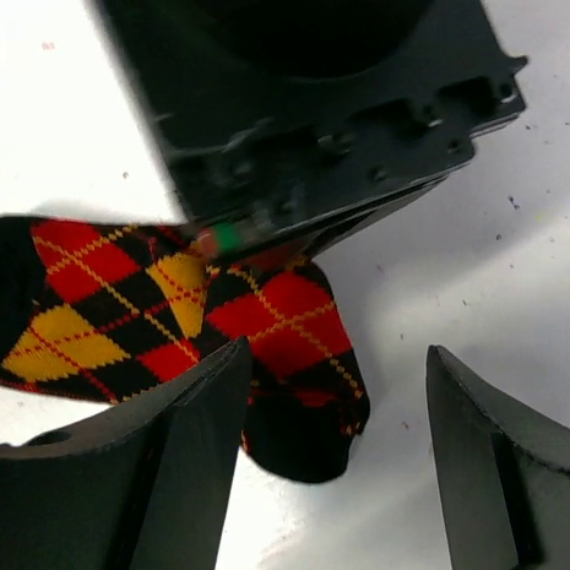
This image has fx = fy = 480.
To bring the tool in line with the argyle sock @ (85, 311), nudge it left.
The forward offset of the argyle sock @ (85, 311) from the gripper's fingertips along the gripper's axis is 39 mm.
